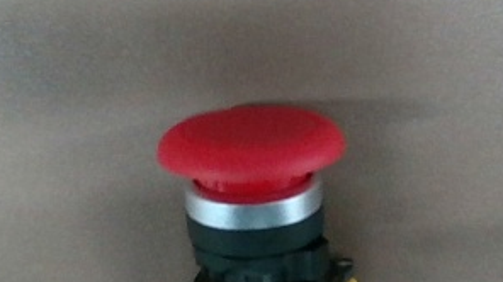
(1) Grasp planning: width of the red-capped button? Use centimeters. Tell me briefly.
Solution: 3.7 cm or so.
(2) The red-capped button — depth? Use centimeters. Tell me briefly.
Solution: About 12.7 cm from the camera.
